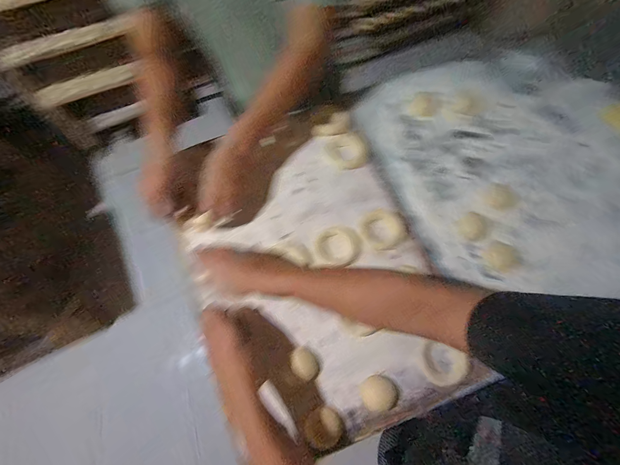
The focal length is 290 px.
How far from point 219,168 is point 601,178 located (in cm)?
78.3

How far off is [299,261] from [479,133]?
49.2cm

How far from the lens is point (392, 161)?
0.62 m

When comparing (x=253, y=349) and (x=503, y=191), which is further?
(x=503, y=191)

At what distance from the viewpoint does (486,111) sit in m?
0.67

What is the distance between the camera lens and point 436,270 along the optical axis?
54.0 centimetres

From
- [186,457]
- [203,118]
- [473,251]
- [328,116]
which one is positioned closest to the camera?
[473,251]

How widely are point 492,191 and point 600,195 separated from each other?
0.752 ft

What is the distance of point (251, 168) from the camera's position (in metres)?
0.57

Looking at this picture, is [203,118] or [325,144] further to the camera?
[203,118]

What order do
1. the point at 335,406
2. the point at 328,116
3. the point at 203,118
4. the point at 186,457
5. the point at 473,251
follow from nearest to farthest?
the point at 335,406
the point at 473,251
the point at 328,116
the point at 203,118
the point at 186,457

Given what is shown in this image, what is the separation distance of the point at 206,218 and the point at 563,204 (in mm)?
712

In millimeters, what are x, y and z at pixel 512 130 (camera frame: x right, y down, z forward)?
(448, -226, 648)

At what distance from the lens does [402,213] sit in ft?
1.90

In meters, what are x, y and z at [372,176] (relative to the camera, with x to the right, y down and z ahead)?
(0.127, -0.115, 0.598)

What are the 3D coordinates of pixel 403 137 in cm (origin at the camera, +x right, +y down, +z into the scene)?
(20.4, -20.7, 63.7)

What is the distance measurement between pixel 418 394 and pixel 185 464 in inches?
49.92

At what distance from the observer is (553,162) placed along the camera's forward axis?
2.038 feet

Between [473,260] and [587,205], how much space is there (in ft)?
0.94

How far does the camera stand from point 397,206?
1.917ft

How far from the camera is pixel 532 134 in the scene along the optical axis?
2.105 feet

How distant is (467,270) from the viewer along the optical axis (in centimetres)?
54.4
